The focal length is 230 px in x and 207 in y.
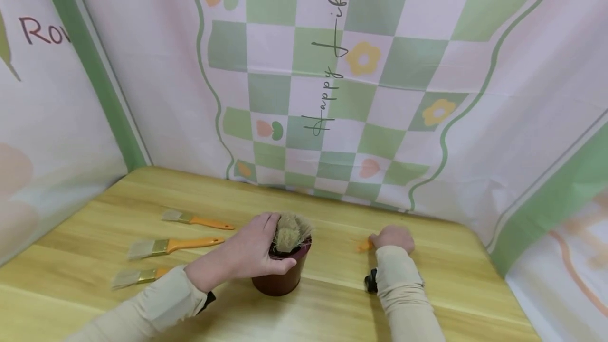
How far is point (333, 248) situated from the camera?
53.5 cm

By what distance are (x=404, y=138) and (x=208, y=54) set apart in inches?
17.14

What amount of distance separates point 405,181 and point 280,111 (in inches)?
13.90

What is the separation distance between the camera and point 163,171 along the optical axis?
2.315ft

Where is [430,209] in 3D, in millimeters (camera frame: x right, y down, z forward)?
(371, 117, 612)

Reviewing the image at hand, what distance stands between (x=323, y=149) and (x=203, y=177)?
39.7 cm

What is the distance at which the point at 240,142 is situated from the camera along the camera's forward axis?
22.78 inches

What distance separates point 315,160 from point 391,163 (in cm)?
17.6

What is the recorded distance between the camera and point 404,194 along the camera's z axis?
0.588m

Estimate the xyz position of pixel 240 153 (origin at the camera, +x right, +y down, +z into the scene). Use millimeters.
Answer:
(-142, -54, 613)

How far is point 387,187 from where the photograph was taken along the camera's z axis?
0.583 m

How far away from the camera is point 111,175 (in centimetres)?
61.6

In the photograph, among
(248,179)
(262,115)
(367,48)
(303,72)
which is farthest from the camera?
(248,179)

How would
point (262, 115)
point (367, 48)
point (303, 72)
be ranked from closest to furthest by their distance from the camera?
point (367, 48) → point (303, 72) → point (262, 115)

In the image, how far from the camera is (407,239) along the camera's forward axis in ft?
1.538

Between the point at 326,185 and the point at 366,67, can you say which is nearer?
the point at 366,67

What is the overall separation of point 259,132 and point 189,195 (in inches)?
11.45

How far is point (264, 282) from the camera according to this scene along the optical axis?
42.5 centimetres

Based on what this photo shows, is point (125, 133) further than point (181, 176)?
No

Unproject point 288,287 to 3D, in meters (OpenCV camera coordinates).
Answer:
(-0.008, 0.249, 0.435)

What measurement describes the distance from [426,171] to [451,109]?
0.158m

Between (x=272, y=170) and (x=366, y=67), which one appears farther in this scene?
(x=272, y=170)

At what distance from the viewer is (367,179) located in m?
0.579
